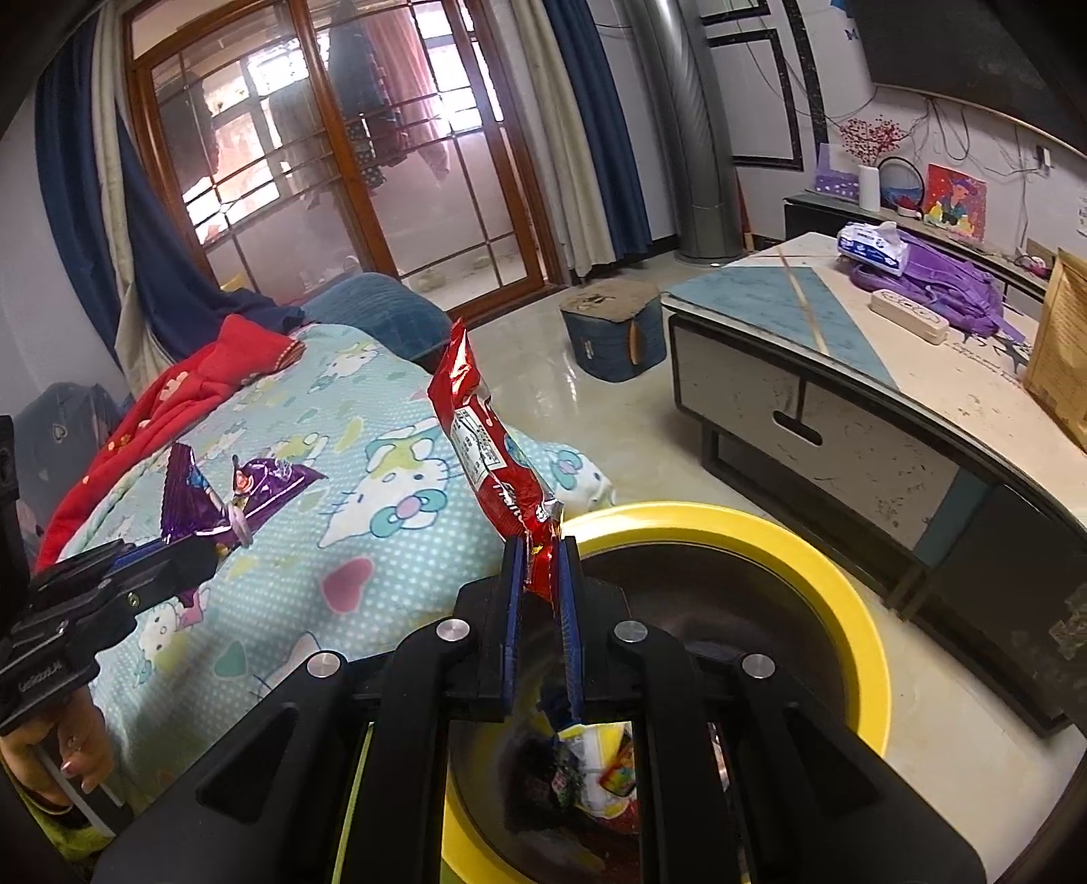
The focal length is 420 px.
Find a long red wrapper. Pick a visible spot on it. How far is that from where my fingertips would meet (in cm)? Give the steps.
Where the fingertips would meet: pixel (543, 561), depth ≈ 12.9 cm
Long red wrapper: pixel (518, 504), depth ≈ 13.1 cm
Forward = object depth − fingertip depth = 13.1 − 12.9 = 0.2 cm
Right of the fingertips ≈ -0.8 cm
Down from the fingertips ≈ -1.8 cm
Total distance = √(forward² + right² + down²) = √(0.2² + (-0.8)² + (-1.8)²) = 2.0 cm
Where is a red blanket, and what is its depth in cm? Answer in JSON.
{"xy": [246, 351], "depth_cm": 54.5}
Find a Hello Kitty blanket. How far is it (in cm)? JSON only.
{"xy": [367, 557], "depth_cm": 22.1}
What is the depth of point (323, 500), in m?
0.28
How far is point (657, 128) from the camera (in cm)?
176.1
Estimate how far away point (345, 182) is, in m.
1.43
